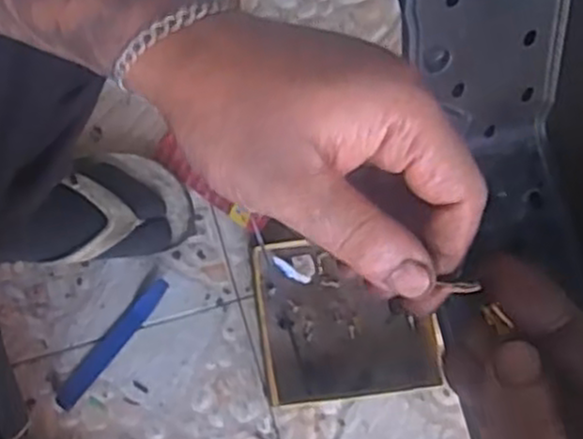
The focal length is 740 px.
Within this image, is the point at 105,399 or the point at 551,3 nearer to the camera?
the point at 551,3

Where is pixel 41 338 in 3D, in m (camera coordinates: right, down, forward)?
(-0.260, 0.125, 0.754)

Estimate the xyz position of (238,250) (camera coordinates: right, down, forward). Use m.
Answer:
(-0.058, 0.033, 0.804)

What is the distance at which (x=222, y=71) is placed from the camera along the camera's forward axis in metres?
0.239

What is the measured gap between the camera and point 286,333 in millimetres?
792

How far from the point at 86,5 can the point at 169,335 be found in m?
0.570

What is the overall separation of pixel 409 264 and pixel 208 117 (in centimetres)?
8.3

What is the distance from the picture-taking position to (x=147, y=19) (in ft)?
0.801

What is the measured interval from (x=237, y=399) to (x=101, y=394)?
5.58 inches

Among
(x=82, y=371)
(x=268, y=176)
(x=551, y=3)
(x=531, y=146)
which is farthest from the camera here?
(x=82, y=371)

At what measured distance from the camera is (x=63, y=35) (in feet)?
0.848

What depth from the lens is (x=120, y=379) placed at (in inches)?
30.14

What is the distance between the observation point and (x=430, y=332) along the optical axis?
2.604ft

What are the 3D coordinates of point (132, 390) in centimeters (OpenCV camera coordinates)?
(-16.5, 17.8, 76.6)

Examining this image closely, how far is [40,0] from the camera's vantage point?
9.93 inches

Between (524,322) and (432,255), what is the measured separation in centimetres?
3.5

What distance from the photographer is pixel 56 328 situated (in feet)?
2.488

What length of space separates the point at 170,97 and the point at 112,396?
0.585 metres

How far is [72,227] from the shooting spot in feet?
2.331

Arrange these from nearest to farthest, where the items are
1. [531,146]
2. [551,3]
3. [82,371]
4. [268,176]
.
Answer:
[268,176], [551,3], [531,146], [82,371]

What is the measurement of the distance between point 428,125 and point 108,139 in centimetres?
61.4

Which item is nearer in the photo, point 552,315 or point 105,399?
point 552,315
